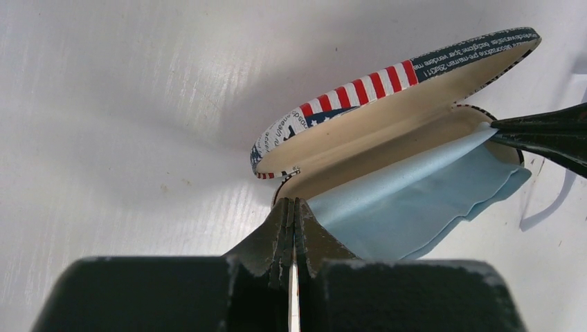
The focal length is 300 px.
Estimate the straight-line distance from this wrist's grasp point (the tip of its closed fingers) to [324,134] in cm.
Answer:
4.6

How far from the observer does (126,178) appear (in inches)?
5.43

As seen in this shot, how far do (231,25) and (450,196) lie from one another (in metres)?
0.150

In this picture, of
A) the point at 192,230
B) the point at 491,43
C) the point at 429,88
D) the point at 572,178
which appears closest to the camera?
the point at 491,43

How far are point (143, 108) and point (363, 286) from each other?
13.3cm

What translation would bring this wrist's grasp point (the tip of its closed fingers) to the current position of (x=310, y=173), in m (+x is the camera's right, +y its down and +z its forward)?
(0.006, -0.018, 0.020)

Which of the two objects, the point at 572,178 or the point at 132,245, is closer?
the point at 132,245

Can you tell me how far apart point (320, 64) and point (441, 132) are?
0.091 meters

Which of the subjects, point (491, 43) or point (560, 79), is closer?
point (491, 43)

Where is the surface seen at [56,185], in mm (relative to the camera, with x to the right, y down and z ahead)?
(-107, 5, 127)

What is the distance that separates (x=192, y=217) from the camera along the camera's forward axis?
0.515 feet

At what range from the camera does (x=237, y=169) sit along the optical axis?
158 millimetres

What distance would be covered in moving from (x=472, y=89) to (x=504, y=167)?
5.3cm

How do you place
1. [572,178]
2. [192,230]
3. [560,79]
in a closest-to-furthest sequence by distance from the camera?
[192,230], [560,79], [572,178]

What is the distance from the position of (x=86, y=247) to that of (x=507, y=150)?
0.238 meters

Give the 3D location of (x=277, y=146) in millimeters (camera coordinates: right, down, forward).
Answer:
(-10, -10, 112)

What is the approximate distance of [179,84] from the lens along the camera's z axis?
0.438ft

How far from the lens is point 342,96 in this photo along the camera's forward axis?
11.4 centimetres

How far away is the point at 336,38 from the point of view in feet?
0.510

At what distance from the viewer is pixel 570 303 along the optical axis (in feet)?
1.338

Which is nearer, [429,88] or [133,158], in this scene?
[133,158]

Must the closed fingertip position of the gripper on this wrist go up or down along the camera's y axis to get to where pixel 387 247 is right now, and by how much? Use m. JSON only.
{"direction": "down", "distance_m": 0.020}

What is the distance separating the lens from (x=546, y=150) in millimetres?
150

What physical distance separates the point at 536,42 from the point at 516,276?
27.3 cm

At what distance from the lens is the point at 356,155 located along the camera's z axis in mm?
176

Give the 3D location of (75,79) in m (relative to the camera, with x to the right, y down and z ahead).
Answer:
(-0.092, -0.039, 0.117)

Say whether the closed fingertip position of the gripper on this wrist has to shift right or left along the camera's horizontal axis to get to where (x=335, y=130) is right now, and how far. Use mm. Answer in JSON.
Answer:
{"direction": "right", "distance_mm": 20}
